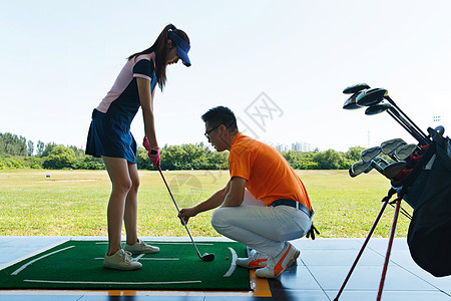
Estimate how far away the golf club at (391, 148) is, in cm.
144.8
